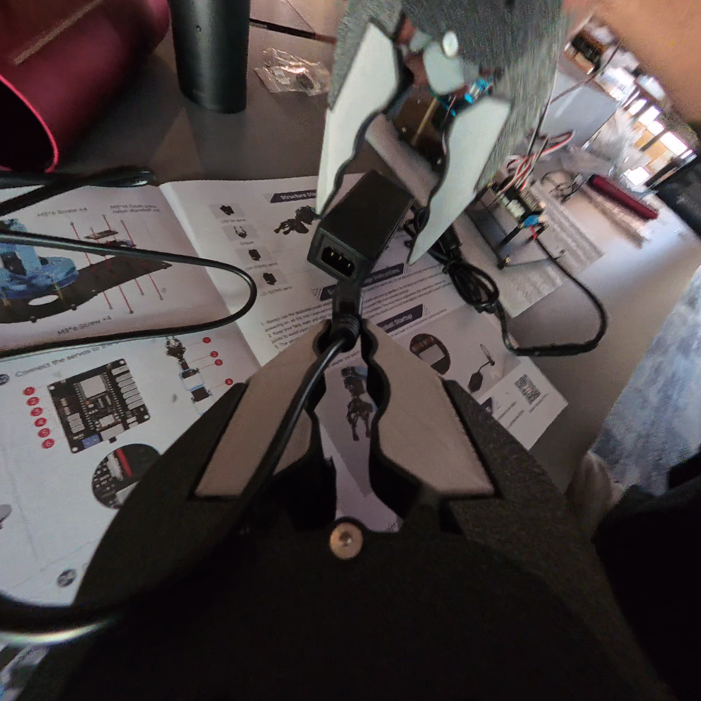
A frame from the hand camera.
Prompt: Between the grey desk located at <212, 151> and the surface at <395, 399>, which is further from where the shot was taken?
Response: the grey desk located at <212, 151>

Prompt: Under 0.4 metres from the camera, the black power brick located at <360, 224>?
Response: yes

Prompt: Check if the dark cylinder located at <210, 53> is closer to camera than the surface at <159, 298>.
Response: no

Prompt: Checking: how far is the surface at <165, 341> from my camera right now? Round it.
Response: 0.15 metres

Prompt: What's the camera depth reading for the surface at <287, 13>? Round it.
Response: 0.41 metres

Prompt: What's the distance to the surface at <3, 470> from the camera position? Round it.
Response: 0.11 metres

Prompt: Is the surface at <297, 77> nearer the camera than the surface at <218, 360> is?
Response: no

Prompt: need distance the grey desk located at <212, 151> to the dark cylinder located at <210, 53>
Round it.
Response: 0.07 metres

